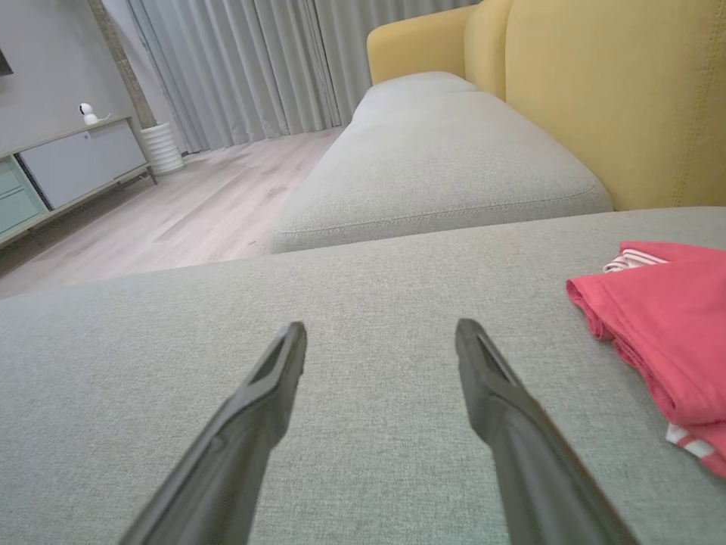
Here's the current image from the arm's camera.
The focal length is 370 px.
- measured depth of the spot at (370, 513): 0.16 metres
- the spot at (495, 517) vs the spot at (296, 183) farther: the spot at (296, 183)
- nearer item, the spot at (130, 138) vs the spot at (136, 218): the spot at (136, 218)
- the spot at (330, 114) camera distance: 3.55 metres
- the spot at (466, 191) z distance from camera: 0.57 metres
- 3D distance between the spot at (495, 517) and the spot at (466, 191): 0.49 metres
